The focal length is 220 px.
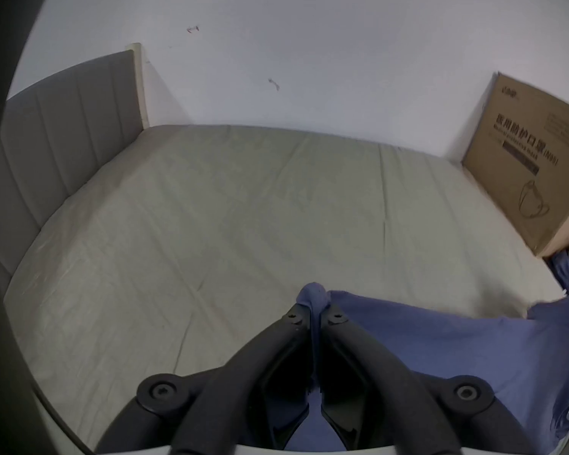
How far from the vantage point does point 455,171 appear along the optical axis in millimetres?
682

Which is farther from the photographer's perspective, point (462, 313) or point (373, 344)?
point (462, 313)

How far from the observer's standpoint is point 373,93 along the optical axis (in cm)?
65.3

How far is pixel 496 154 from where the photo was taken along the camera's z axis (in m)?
0.55

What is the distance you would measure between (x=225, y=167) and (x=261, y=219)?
22.2 cm

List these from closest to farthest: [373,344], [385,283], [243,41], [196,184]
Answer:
1. [373,344]
2. [385,283]
3. [196,184]
4. [243,41]

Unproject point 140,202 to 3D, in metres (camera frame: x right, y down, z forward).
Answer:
(-0.337, -0.051, 0.433)

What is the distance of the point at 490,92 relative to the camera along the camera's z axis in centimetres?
50.5

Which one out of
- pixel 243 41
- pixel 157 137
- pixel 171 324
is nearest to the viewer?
pixel 171 324

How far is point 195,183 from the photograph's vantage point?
489mm

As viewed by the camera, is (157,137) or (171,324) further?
(157,137)

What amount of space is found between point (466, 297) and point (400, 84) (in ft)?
2.49

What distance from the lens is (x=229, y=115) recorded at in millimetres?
780

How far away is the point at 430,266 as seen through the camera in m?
0.35

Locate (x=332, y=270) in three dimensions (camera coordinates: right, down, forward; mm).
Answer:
(77, 72, 344)

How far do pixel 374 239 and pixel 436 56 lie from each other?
770 millimetres

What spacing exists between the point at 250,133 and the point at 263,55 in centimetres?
29.8

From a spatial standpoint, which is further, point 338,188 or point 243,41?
point 243,41

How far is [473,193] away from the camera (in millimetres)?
566

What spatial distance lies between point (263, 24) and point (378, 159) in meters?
0.63

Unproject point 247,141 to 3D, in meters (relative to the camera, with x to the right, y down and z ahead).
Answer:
(-0.129, -0.280, 0.670)

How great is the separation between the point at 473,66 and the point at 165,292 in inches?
47.53

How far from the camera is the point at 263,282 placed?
324 mm
